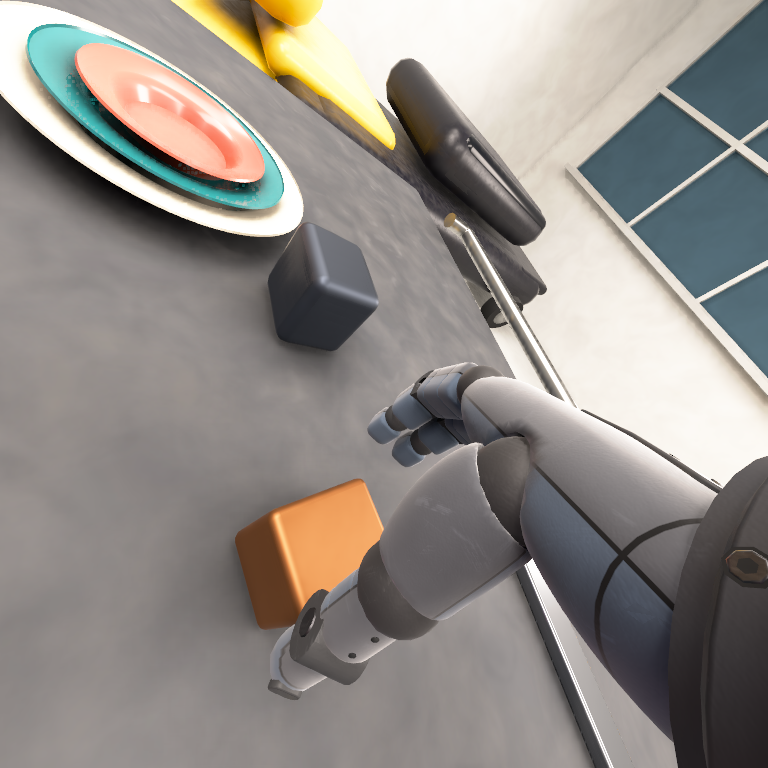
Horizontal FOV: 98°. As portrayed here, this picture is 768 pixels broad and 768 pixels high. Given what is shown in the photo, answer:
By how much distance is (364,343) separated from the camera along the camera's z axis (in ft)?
0.922

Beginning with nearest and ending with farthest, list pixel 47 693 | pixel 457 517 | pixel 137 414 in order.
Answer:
pixel 457 517, pixel 47 693, pixel 137 414

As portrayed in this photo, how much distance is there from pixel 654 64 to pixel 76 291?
267.43 inches

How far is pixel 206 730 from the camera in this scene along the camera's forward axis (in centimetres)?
11.0

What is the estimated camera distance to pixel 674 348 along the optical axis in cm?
379.0

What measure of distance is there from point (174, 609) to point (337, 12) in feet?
15.862

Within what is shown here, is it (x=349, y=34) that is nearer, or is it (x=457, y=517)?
(x=457, y=517)

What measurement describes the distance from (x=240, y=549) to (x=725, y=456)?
16.082 ft

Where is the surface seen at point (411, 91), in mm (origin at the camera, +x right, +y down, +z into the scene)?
(199, -2115, 2384)

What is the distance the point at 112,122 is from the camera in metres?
0.209

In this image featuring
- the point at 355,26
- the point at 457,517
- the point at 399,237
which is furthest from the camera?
the point at 355,26

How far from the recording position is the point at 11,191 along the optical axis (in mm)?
158

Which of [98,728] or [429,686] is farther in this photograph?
[429,686]

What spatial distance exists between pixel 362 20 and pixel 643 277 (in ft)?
13.813

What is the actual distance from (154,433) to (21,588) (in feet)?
0.199

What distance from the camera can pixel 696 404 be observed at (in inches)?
141.99

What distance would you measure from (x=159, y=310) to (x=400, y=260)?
312mm

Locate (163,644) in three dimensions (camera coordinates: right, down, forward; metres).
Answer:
(-0.076, 0.090, 0.113)

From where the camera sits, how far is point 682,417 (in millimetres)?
3678

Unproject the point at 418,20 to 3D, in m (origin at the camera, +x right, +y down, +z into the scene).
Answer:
(0.358, -3.772, 3.422)

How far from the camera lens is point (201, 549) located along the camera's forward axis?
134mm

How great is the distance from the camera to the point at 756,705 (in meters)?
0.029

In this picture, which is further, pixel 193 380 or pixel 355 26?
pixel 355 26
